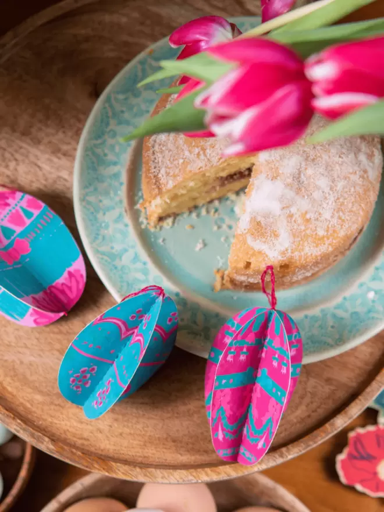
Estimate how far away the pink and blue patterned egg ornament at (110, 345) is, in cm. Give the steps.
Edges: (64, 398), (174, 302)
Physical size ≈ 7.8 cm
Apparent size = √((174 - 64)² + (398 - 302)²) = 146 px
Focal length ≈ 700 px
Distance from the camera = focal length · physical size / apparent size = 700 · 7.8 / 146 = 37.4 cm
